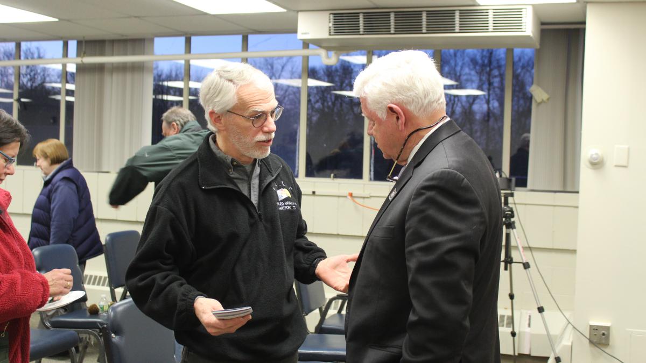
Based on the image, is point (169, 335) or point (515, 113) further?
point (515, 113)

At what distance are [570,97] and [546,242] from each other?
1.19 m

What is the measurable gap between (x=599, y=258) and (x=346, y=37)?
239 cm

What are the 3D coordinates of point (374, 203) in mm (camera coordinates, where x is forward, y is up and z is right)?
(5469, -190, 442)

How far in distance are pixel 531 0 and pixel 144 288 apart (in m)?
3.53

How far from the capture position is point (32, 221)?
14.6 feet

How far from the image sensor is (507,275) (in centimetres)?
520

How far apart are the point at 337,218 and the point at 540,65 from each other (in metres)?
2.13

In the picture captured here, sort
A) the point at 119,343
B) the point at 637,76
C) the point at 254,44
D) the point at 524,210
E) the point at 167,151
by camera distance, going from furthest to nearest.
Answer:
the point at 254,44 → the point at 524,210 → the point at 637,76 → the point at 167,151 → the point at 119,343

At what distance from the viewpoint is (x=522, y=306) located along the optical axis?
17.0 feet

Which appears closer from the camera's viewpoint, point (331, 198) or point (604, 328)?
point (604, 328)

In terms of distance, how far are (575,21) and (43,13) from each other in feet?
14.3

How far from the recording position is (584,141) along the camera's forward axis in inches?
169

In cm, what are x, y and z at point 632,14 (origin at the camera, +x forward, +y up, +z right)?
(419, 110, 204)

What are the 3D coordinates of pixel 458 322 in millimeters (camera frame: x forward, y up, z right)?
(1387, -309, 297)

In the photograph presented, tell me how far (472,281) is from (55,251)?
312 cm

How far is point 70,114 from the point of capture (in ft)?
21.9

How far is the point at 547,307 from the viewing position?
16.8 feet

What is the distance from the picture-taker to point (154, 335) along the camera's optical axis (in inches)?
99.8

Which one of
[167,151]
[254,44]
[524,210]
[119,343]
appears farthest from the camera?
[254,44]

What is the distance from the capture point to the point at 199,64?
6254 millimetres

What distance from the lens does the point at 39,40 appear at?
6.80 meters
